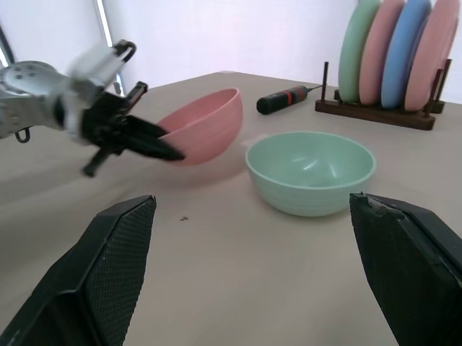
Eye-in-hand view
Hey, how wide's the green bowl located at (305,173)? 11.0 centimeters.
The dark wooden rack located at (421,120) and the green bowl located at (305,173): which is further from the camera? The dark wooden rack.
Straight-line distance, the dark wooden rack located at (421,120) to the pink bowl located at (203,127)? 38.1 centimeters.
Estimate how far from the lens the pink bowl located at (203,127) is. 32.4 centimeters.
